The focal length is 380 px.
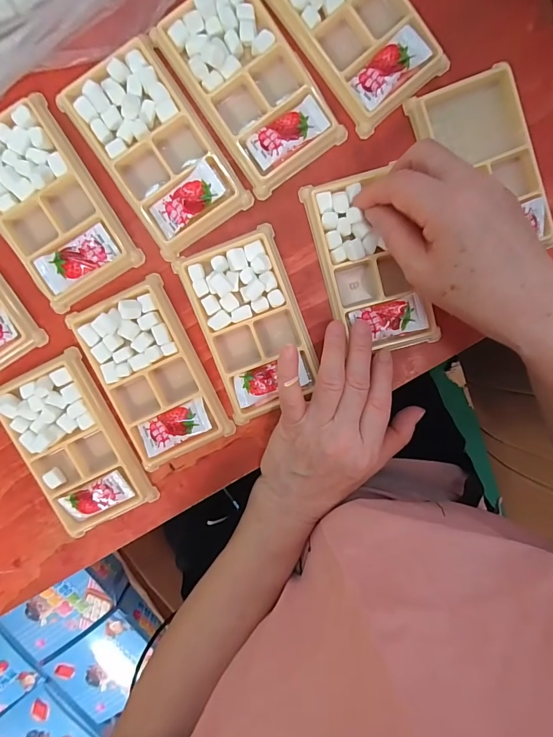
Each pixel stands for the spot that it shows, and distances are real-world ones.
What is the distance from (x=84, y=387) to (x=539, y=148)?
38.6 cm

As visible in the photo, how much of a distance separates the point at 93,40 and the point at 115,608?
2.413 feet

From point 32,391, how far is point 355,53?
1.144ft

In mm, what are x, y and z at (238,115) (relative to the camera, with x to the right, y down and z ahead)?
(-28, -189, 287)

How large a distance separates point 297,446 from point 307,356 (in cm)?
6.9

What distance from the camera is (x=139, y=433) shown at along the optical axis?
0.305 metres

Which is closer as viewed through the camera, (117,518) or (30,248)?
(30,248)

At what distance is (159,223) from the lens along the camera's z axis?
0.950 feet

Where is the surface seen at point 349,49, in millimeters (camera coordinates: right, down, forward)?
(53, -233, 281)

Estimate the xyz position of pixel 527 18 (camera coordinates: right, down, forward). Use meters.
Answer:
(0.185, -0.258, 0.284)

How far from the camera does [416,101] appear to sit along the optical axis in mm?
279

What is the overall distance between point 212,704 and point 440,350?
0.966ft

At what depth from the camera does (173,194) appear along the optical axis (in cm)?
28.2

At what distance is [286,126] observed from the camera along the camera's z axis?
0.909 ft

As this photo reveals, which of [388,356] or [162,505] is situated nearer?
[388,356]

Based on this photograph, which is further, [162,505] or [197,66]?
[162,505]

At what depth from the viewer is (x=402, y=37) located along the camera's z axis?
272 millimetres

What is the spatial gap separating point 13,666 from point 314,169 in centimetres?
85.2

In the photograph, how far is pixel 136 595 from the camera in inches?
26.49

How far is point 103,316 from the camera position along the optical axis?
0.955 ft

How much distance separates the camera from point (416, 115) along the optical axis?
0.928 ft
